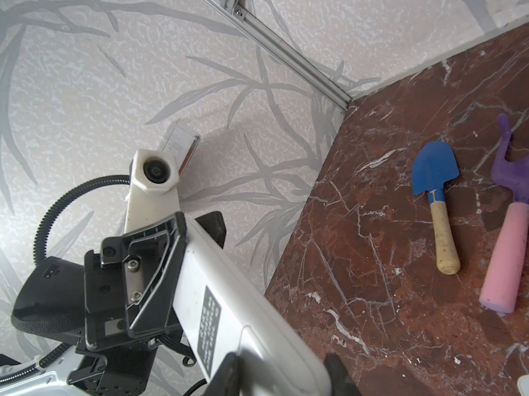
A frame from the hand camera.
Suppose a sheet of paper hides the photo's right half. Would most of the blue shovel be hidden? yes
With the least rotation, the arm should get the blue shovel off the edge of the image. Should the camera yaw left or right? left
With y pointing up, when moving the mouse from the purple rake to the blue shovel, is the vertical offset negative or positive? positive
Someone who gets it wrong says the purple rake is on which side of the gripper in the camera view, left or right? left
If the camera image were mistakenly flipped horizontally, would the purple rake appear to the right or left of the gripper? left
Does the purple rake miss out on being the less distant of it and the blue shovel from the lens? no
